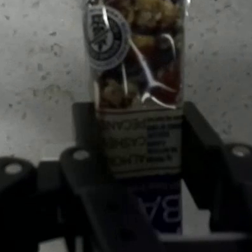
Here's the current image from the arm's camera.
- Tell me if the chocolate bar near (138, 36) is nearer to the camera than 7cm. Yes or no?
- no
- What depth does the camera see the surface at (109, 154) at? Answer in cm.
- 15cm
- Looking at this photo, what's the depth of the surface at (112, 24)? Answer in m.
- 0.14m
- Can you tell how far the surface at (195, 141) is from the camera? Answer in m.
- 0.15m
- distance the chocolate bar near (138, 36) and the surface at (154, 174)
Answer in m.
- 0.05m
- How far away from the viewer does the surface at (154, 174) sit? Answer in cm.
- 16cm
